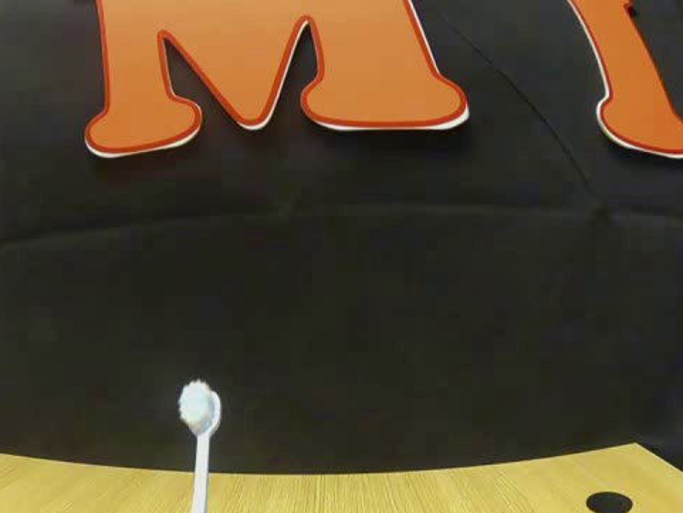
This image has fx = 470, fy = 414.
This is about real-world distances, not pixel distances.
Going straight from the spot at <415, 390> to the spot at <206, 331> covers 21.2 cm.
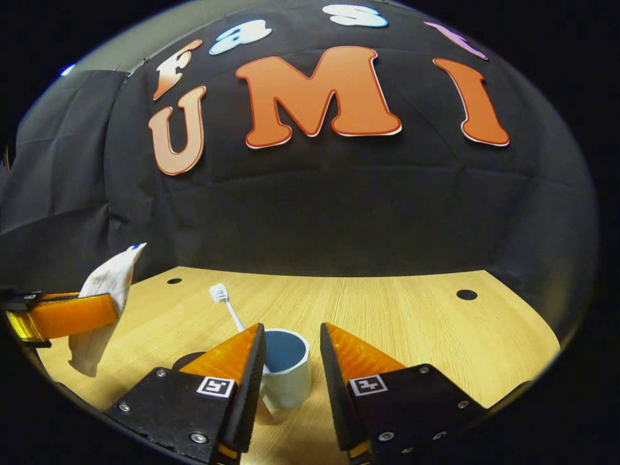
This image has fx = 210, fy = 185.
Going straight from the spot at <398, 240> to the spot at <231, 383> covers 46.1 cm.
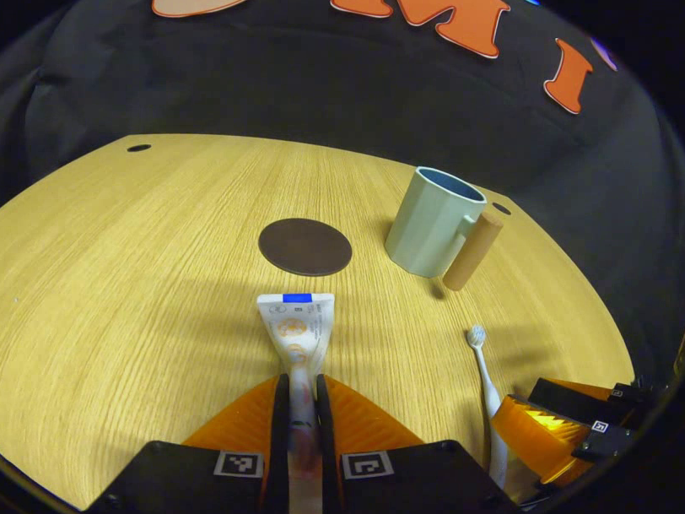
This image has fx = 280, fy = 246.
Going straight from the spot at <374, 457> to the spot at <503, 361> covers 21.7 cm.
